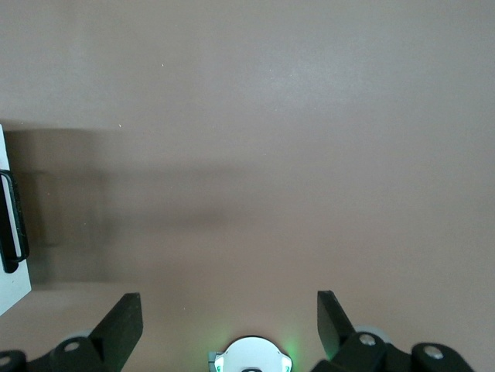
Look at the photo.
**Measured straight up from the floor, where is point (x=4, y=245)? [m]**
0.150 m

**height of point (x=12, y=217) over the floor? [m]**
0.131 m

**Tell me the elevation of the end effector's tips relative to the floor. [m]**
0.471 m

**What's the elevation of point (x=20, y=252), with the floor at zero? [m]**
0.131 m

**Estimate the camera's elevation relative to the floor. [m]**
0.618 m

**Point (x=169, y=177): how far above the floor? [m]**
0.000 m

